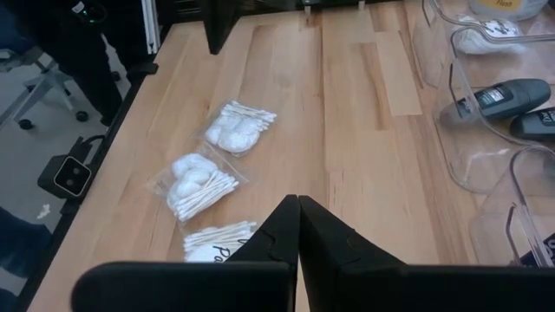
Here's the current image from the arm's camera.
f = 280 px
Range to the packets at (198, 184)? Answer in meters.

0.343m.

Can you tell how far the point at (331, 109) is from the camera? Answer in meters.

0.415m.

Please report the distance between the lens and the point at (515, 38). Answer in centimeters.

32.4cm.

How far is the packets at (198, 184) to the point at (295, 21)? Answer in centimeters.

40.4cm.

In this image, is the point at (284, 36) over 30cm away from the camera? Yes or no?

Yes.

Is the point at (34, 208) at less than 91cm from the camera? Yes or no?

No.

